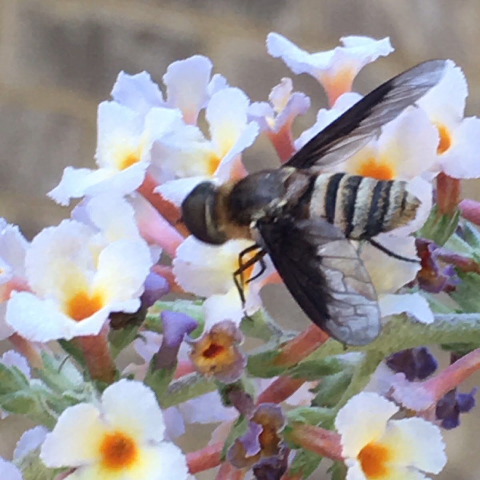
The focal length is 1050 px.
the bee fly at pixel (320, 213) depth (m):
0.060
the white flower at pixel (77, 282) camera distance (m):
0.054
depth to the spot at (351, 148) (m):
0.061
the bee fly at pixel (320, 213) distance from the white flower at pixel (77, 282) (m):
0.015
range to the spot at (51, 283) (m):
0.053
